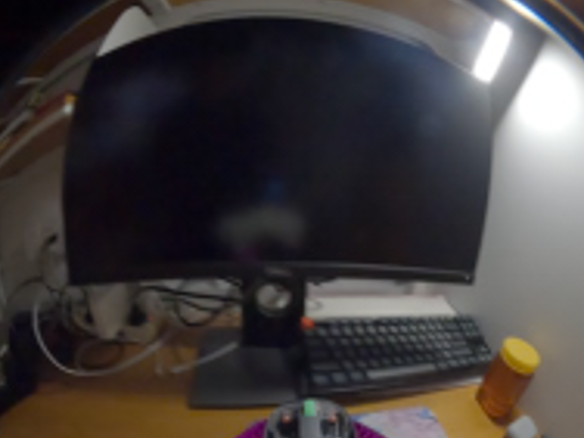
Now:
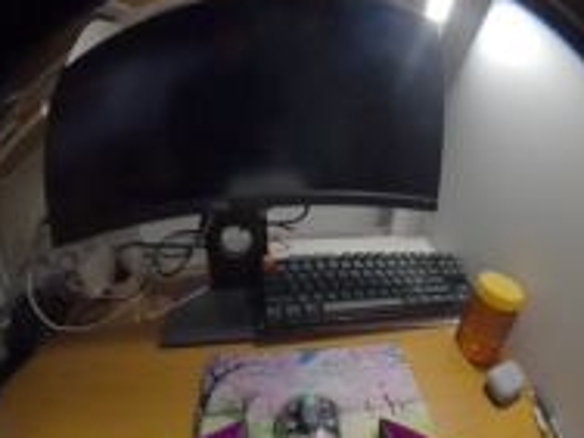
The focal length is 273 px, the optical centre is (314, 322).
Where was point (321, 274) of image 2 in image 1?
[361, 340]
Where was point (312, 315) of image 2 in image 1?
[357, 383]
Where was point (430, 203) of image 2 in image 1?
[469, 278]
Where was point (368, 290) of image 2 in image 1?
[404, 356]
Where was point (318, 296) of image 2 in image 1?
[361, 364]
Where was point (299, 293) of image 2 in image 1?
[343, 360]
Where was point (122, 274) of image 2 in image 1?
[138, 316]
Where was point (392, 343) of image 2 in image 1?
[425, 405]
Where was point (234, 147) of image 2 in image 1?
[301, 209]
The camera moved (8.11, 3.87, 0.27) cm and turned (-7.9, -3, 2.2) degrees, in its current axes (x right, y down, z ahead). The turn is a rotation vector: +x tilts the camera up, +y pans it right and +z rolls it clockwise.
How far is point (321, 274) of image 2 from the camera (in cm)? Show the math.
Match in image 1: (361, 340)
Lens distortion: small
Corrected for the turn = (361, 340) rotated by (7.9, 3, -2.2) degrees = (376, 300)
Disparity in x = 376 - 321 = 55 px
Pixels from centre = 376 - 314 = 62 px
Depth = (focal length · move right - pixels from centre · move ahead) / disparity = (273 · 8.11 - 62 · 0.27) / 55 = (2214.03 - 16.74) / 55 = 2197.29 / 55 = 40.0 cm
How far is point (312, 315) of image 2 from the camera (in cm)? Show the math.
Match in image 1: (357, 383)
Lens distortion: small
Corrected for the turn = (357, 383) rotated by (7.9, 3, -2.2) degrees = (372, 343)
Disparity in x = 372 - 312 = 60 px
Pixels from centre = 372 - 314 = 58 px
Depth = (focal length · move right - pixels from centre · move ahead) / disparity = (273 · 8.11 - 58 · 0.27) / 60 = (2214.03 - 15.66) / 60 = 2198.37 / 60 = 36.6 cm
